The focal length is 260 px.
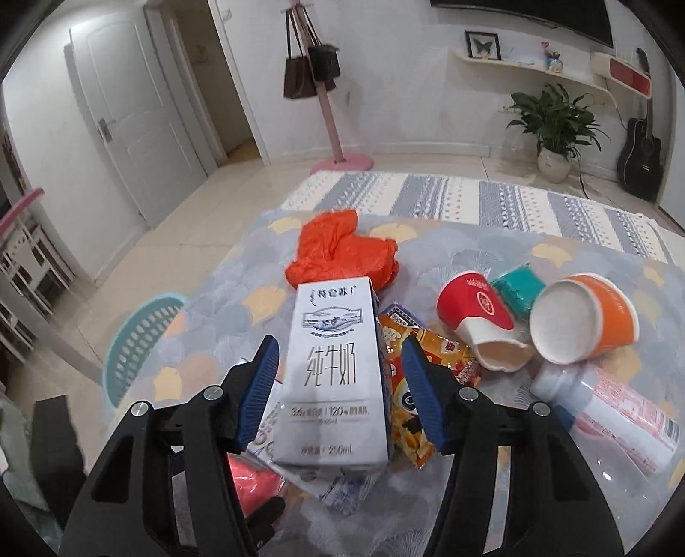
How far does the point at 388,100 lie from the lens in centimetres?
124.4

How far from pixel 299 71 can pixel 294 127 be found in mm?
584

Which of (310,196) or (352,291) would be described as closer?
(352,291)

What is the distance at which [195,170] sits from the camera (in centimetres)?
195.8

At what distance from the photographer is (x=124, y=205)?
4.655 ft

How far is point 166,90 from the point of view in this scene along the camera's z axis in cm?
141.5

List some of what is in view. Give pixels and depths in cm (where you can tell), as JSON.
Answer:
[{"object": "orange cup", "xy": [582, 321]}, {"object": "red cup", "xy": [479, 317], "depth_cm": 14.6}, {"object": "snack wrapper", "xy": [431, 354]}, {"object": "bottle", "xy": [617, 411]}]

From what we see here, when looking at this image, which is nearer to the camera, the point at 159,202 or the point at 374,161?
the point at 374,161

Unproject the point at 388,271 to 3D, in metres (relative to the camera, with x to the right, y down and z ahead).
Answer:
(0.038, -0.006, 0.218)

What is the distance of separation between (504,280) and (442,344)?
0.09m

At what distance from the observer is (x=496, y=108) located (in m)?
1.04

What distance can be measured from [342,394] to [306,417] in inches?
0.84

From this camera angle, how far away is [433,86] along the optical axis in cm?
109.3

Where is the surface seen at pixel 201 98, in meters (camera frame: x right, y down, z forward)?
(-1.372, -1.755, 1.856)

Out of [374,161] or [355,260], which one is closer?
[355,260]

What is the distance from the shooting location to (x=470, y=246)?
270 mm

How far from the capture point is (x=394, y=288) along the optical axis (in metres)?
0.26

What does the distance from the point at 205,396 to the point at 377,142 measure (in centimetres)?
167.3
